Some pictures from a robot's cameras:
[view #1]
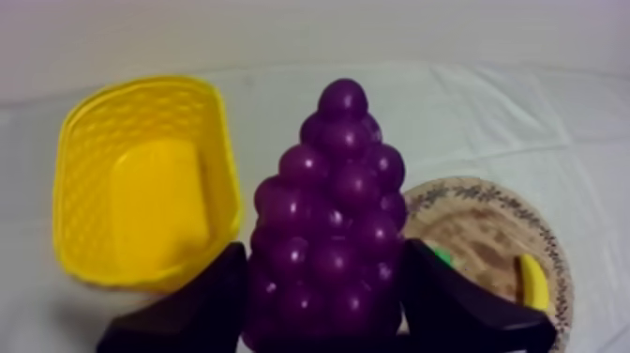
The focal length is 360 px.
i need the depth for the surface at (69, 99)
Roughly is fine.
482 mm
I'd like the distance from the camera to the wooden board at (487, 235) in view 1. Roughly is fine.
458 mm
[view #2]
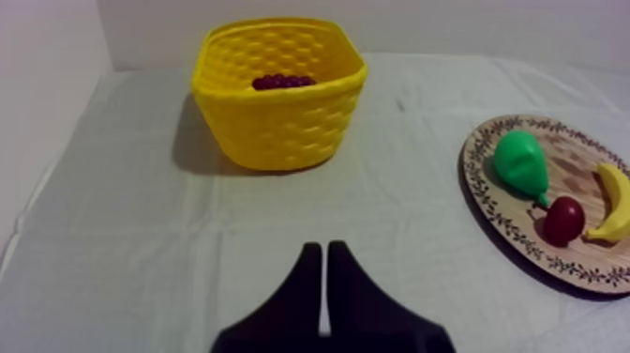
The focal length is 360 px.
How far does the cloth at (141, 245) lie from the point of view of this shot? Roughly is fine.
342 mm
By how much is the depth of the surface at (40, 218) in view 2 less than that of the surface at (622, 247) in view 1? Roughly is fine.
118 mm
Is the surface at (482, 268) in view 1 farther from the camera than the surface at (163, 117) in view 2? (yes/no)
no
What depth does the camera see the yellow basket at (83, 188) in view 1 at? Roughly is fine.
354 mm
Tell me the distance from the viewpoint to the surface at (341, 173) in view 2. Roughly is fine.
427 mm
